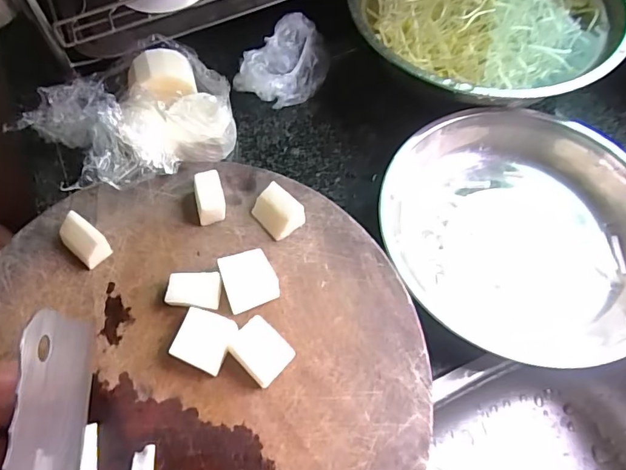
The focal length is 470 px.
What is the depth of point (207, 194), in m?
0.330
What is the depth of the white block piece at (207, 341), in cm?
29.2
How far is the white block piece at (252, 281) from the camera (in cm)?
31.4
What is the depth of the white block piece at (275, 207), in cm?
33.4
